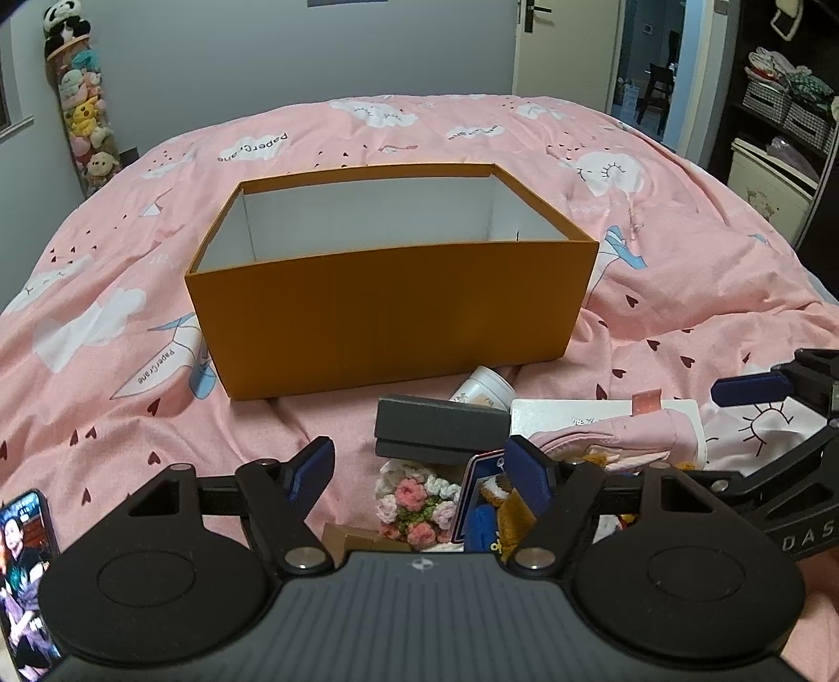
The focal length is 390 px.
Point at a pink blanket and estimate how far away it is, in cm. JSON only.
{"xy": [681, 251], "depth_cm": 35.7}
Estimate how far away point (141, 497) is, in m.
0.068
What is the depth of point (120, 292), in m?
0.314
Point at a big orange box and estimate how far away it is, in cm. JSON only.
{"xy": [391, 311], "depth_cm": 26.9}
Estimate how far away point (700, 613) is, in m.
0.037
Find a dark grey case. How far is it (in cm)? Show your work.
Pixel: (441, 428)
Edge pixels: (438, 464), (445, 400)
Size in pixels = √((445 − 438)² + (464 − 400)²) = 64 px
Physical size ≈ 3.6 cm
Distance = focal length × physical size ÷ size in pixels = 390 × 3.6 ÷ 64 = 21.9 cm
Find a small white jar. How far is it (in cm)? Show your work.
Pixel: (485, 387)
Edge pixels: (463, 382), (515, 393)
Size in pixels = √((515 − 463)² + (393 − 382)²) = 53 px
Physical size ≈ 4.1 cm
Distance = focal length × physical size ÷ size in pixels = 390 × 4.1 ÷ 53 = 30.2 cm
